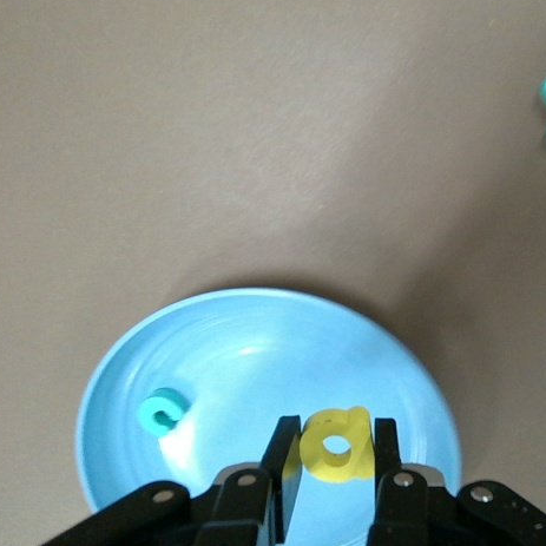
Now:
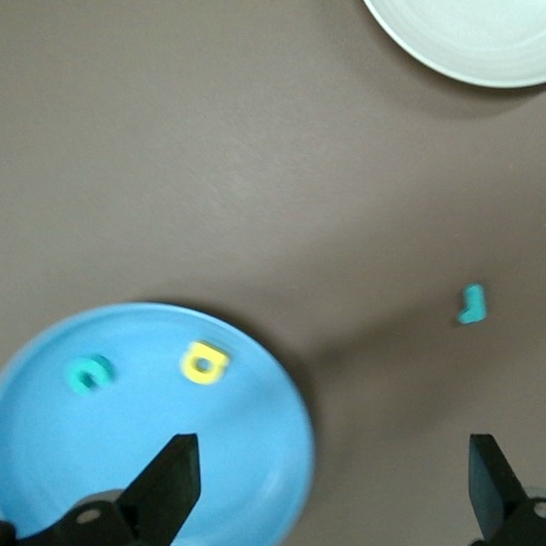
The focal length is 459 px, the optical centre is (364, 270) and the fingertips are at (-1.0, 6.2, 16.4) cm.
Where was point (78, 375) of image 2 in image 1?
[152, 418]
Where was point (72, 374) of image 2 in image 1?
[145, 419]
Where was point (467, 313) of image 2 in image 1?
out of view
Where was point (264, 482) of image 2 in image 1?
[412, 446]
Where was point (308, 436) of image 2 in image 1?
[432, 386]
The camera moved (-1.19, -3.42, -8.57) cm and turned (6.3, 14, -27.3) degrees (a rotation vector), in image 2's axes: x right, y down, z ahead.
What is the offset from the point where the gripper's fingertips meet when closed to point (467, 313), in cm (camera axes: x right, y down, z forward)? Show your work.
Same point in image 1: out of view, so can't triangulate
Depth by eye ≈ 31.0 cm
Right of the camera = (x − centre x) × depth ÷ focal length = (467 − 364) × 31.0 ÷ 459 = 7.0 cm
Down from the camera = (y − centre y) × depth ÷ focal length = (313 − 270) × 31.0 ÷ 459 = 2.9 cm
From the fingertips = (right, down, depth) − fingertips = (7.0, 2.9, 31.0) − (-1.0, 6.2, 16.4) = (8.0, -3.3, 14.6) cm
Would closing now pinch that exact spot? no
